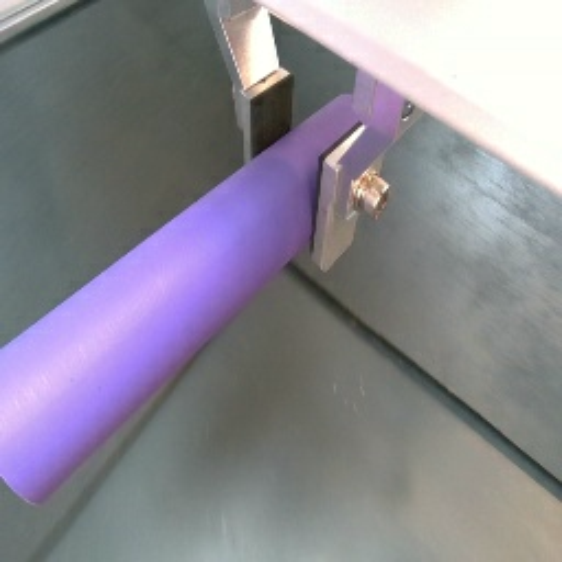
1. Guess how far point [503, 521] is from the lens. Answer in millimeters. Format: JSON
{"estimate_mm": 260}
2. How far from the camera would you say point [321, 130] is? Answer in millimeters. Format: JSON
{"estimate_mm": 151}
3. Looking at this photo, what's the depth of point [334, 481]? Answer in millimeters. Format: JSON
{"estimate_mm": 268}
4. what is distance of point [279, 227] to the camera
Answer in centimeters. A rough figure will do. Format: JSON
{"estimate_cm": 13}
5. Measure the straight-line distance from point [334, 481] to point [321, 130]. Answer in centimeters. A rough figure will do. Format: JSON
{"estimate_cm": 21}
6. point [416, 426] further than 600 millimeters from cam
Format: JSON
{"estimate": false}
